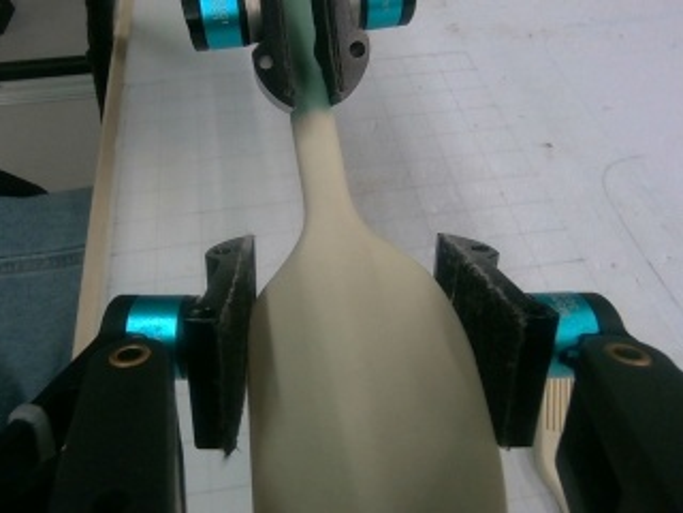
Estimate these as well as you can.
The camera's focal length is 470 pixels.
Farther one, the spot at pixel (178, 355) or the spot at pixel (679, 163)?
The spot at pixel (679, 163) is farther.
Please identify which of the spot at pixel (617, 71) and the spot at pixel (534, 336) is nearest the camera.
That's the spot at pixel (534, 336).
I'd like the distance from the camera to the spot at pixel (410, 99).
Estimated at 30.6 centimetres.
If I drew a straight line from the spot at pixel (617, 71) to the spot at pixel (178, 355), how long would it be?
They're about 36.5 centimetres apart.
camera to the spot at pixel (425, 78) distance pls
About 32.0 centimetres from the camera.
